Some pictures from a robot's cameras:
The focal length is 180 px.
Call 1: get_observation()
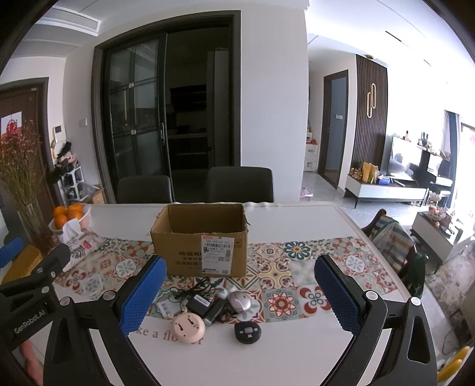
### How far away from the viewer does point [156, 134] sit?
~160 centimetres.

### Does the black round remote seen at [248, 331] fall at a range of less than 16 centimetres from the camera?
No.

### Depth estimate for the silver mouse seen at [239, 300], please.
~38 centimetres.

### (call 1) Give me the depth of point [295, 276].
~47 centimetres.

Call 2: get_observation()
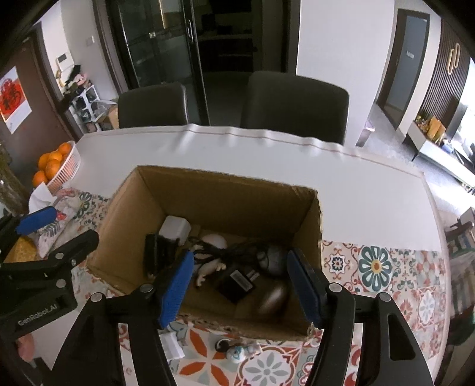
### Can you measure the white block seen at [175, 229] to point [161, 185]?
~8 centimetres.

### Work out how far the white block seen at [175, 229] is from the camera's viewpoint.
~29 centimetres.

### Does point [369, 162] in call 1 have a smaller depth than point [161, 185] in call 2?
No.

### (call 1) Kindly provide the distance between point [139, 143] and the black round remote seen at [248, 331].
~191 centimetres.

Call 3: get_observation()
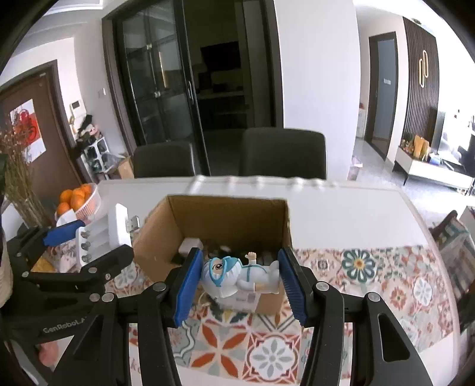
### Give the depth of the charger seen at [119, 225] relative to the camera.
~14 centimetres.

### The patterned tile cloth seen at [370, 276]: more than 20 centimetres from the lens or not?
Yes.

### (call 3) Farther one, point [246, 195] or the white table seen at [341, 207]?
Point [246, 195].

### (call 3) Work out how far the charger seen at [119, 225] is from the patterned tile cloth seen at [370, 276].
~45 centimetres.

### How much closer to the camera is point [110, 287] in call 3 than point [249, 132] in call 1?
116 centimetres.

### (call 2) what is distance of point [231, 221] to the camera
~28 centimetres.

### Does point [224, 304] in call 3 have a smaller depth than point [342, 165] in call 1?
Yes.

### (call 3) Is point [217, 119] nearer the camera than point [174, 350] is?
No.

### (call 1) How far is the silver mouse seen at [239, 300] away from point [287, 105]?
~154 centimetres.

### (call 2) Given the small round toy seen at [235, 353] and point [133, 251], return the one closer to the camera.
The small round toy seen at [235, 353].

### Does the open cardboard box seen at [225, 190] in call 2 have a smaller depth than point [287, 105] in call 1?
Yes.

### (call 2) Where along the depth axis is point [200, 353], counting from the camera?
~21 centimetres.

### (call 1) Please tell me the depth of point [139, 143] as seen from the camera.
~162 centimetres.

